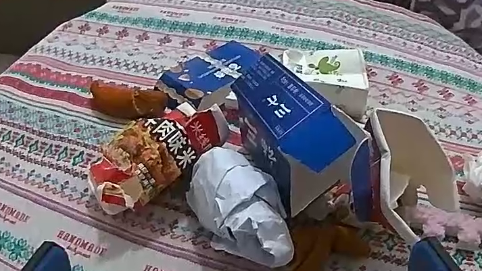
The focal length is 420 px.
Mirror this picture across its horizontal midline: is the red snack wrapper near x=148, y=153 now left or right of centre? Left.
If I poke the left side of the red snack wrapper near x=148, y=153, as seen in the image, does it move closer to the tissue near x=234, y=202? Yes.
